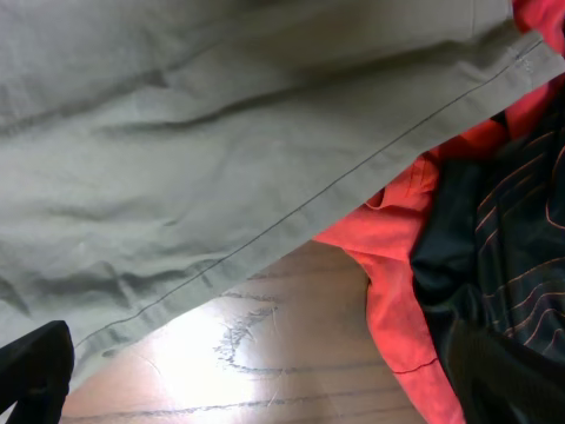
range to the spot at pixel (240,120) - 23.0cm
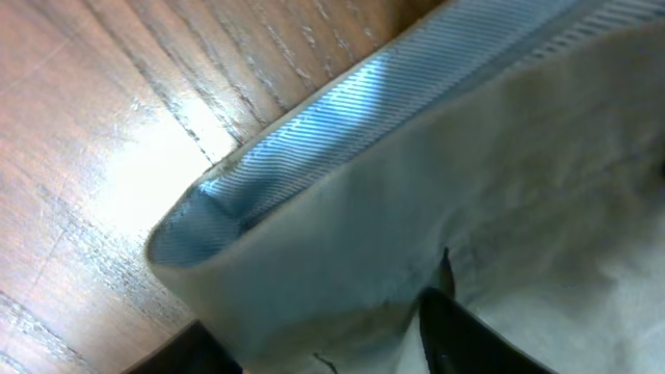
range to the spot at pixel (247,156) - 8.1cm
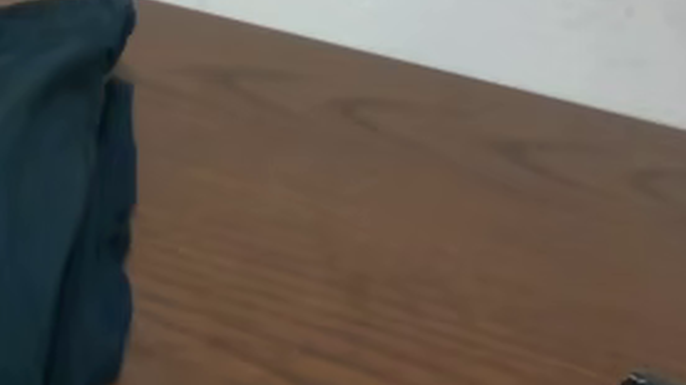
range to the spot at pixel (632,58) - 63.2cm
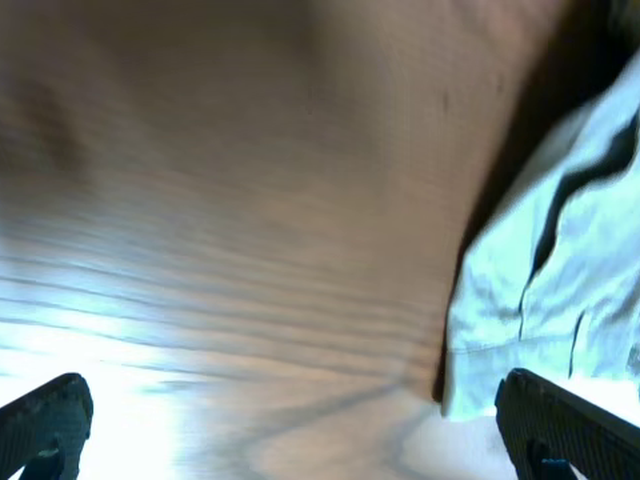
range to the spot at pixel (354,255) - 20.2cm
